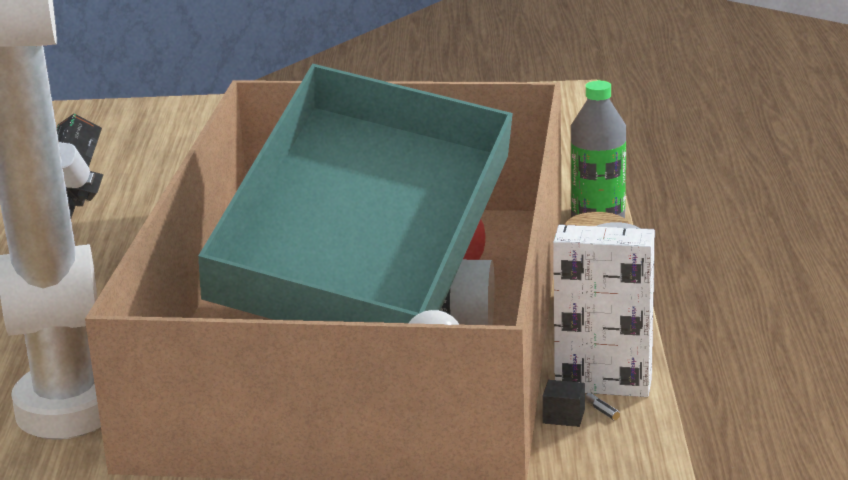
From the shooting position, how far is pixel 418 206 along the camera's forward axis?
6.043ft

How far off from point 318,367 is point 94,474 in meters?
0.259

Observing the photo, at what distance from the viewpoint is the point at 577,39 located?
5145 millimetres

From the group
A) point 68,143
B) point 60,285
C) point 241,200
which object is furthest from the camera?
point 68,143

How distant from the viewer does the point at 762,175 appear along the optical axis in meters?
4.217

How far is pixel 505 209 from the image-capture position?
2127 millimetres

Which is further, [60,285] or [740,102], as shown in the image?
[740,102]

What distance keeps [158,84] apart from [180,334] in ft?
10.449

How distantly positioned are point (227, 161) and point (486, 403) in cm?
62.9

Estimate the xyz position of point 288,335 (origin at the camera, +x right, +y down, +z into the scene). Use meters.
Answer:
(-0.122, 0.086, 1.552)

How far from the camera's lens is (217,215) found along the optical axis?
6.616ft

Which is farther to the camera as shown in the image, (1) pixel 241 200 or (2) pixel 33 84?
(1) pixel 241 200

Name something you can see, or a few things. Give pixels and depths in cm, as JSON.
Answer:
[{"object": "bottle", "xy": [598, 154], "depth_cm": 203.3}, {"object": "block", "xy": [563, 403], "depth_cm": 167.7}]

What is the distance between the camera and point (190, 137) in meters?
2.390

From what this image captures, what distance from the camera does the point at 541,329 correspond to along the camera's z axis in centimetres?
177.9

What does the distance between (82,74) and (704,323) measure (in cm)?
181.5

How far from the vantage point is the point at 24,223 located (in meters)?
1.603

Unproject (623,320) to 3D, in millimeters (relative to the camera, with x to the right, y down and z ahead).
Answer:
(196, 79, 1695)
